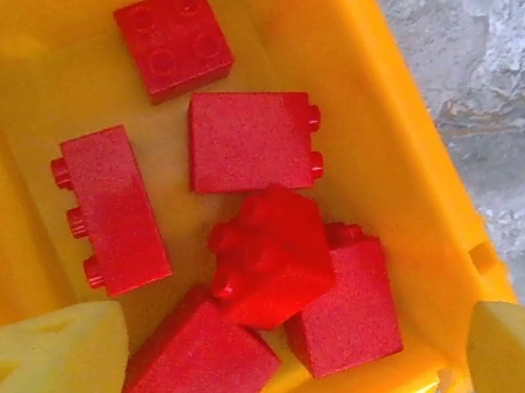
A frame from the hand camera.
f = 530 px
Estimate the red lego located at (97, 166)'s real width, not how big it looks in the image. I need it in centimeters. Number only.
2.4
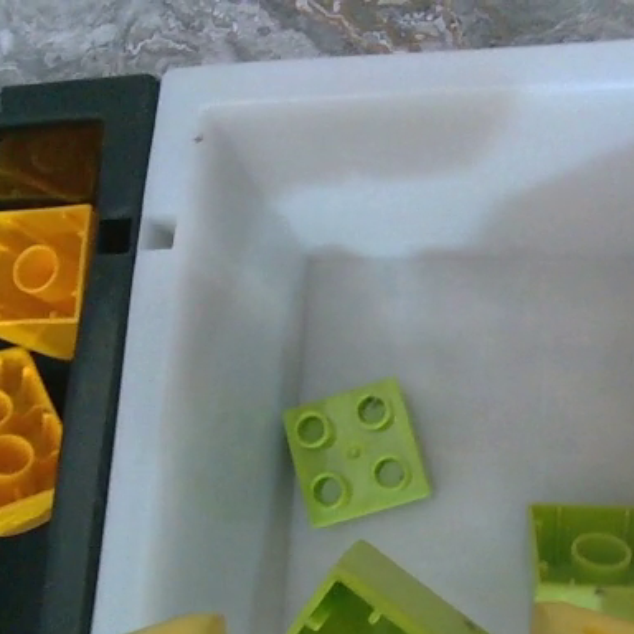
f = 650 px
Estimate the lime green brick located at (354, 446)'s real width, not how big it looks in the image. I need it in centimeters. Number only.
3.2
